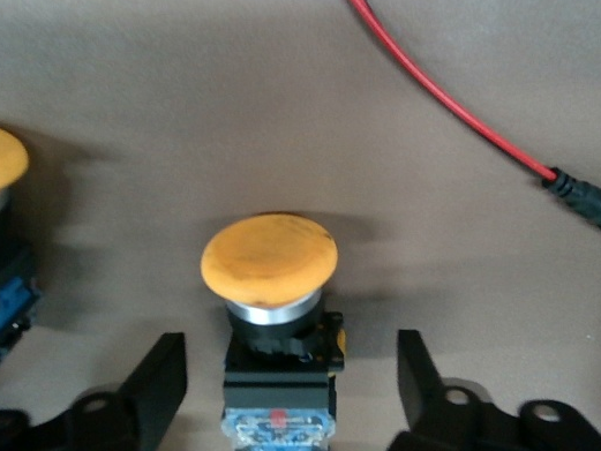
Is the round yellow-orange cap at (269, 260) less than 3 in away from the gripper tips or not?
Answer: yes
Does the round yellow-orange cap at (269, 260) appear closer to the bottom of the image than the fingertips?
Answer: no
